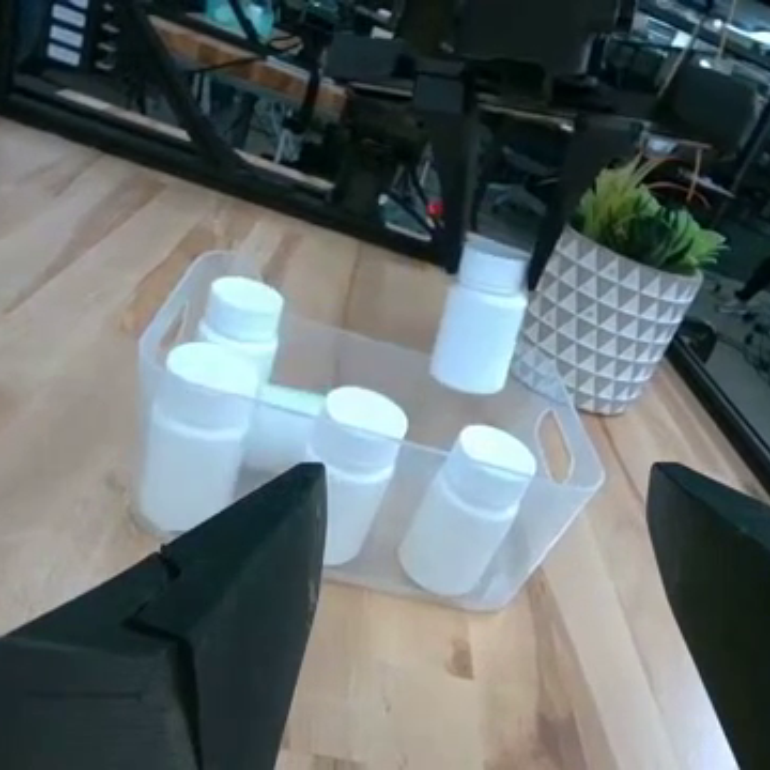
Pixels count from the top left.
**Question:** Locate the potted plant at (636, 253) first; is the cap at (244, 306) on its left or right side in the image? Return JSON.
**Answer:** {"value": "left"}

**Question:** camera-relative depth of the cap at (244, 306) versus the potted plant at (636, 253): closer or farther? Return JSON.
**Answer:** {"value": "closer"}

